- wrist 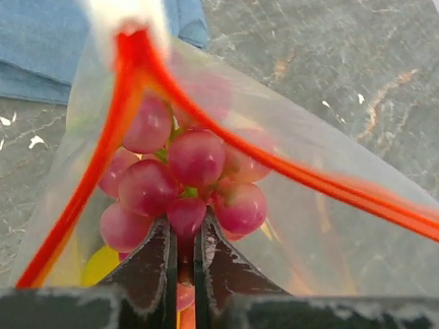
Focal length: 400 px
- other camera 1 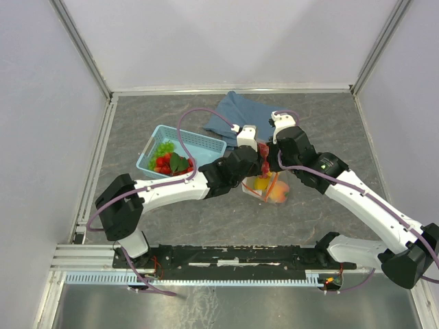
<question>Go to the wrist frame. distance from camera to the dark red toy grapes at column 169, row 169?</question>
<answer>4.8 in</answer>
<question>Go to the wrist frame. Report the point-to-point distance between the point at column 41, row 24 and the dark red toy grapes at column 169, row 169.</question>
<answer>8.3 in</answer>
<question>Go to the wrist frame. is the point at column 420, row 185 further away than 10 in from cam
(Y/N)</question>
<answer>Y</answer>
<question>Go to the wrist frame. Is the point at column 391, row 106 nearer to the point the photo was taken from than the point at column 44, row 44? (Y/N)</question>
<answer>N</answer>
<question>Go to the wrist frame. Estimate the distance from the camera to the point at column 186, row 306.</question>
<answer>5.0 in</answer>
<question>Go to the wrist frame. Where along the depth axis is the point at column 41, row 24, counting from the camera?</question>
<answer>10.7 in</answer>
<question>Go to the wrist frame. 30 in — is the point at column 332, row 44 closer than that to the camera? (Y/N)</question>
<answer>Y</answer>
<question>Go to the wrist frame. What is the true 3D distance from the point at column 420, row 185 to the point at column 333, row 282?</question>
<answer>6.0 in</answer>
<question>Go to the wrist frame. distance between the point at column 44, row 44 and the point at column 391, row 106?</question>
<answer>13.6 in</answer>
